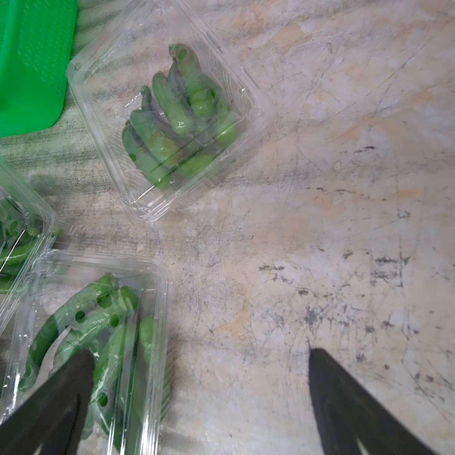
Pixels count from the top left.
The axial distance from the jaws to the container located at (x=117, y=64) is 31cm.
Lining the jaws up with the container located at (x=117, y=64) requires a translation of 11cm to the left and 11cm up.
